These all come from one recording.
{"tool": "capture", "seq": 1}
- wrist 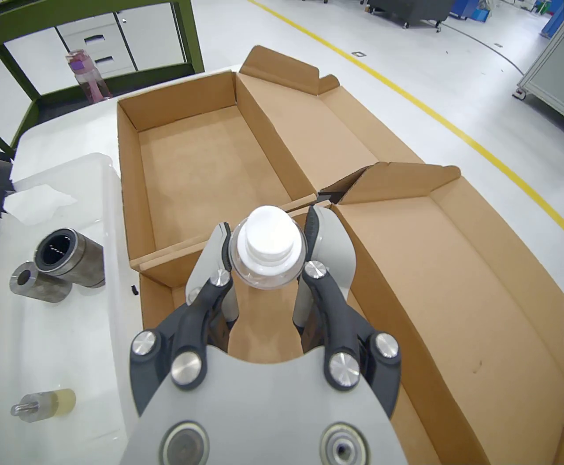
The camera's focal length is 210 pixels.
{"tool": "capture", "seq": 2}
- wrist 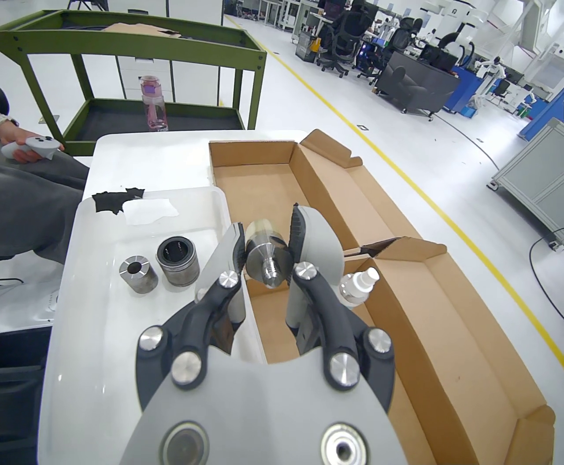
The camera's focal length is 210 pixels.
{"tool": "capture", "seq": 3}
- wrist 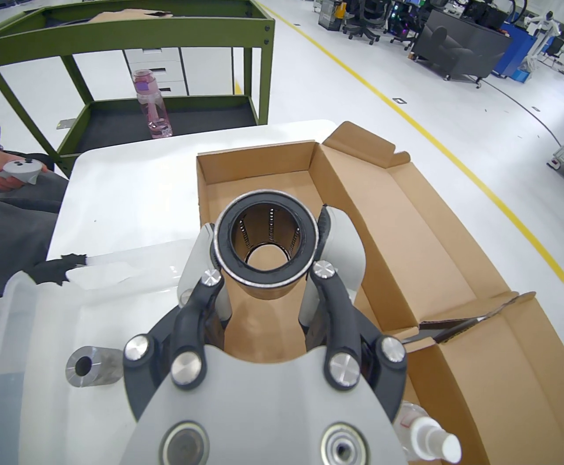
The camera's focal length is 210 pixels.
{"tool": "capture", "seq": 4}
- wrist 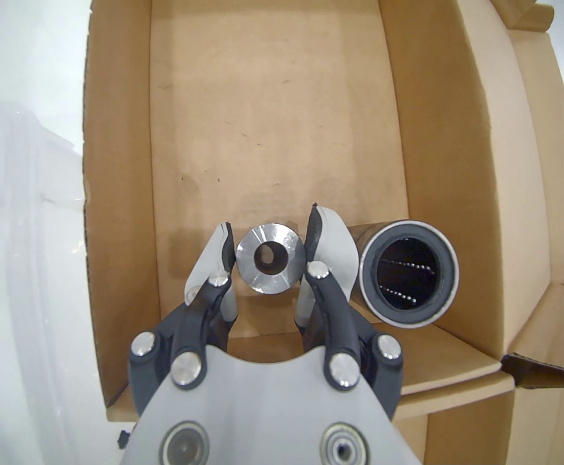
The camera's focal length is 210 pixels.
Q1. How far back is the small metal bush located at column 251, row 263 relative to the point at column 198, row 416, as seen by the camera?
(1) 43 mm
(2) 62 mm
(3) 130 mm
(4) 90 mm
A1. 2

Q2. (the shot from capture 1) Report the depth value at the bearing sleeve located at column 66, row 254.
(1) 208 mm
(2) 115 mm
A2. 1

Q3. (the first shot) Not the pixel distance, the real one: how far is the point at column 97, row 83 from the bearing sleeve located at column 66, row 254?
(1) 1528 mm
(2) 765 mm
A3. 2

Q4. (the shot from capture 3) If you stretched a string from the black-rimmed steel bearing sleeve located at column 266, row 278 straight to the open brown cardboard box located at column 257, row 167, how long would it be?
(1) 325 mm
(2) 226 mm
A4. 1

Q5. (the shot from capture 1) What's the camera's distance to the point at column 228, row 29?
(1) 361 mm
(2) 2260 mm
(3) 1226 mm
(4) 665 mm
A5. 2

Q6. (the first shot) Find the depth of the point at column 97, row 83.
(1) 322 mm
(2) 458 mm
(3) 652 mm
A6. 3

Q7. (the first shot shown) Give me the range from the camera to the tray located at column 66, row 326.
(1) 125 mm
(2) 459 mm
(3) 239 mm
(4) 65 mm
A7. 3

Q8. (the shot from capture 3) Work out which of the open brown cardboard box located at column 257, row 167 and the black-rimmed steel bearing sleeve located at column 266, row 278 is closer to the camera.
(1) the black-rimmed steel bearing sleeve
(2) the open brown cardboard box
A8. 1

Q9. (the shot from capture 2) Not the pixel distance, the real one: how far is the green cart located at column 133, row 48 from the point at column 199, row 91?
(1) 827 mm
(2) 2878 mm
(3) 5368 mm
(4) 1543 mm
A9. 4

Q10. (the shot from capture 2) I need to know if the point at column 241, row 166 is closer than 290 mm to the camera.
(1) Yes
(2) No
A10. 2

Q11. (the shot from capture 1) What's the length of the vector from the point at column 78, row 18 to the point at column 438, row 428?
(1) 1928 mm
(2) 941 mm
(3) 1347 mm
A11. 2

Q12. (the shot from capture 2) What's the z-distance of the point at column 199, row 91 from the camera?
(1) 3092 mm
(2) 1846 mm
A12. 2

